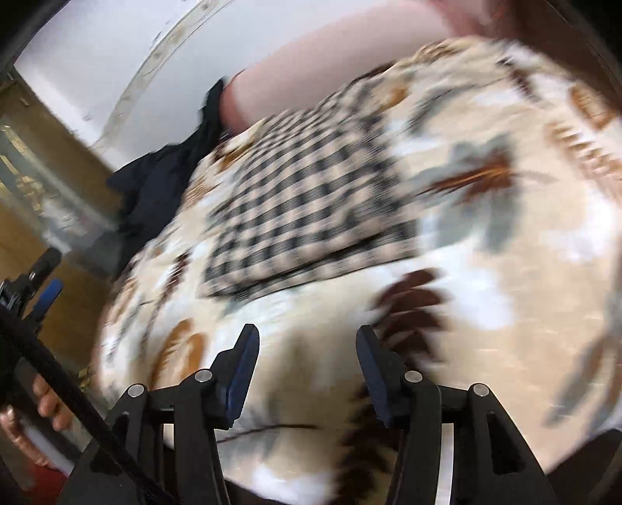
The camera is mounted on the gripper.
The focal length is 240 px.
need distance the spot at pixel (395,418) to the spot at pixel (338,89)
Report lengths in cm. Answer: 66.4 cm.
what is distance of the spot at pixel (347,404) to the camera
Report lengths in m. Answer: 0.139 m.
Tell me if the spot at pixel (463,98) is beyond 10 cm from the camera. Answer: Yes.
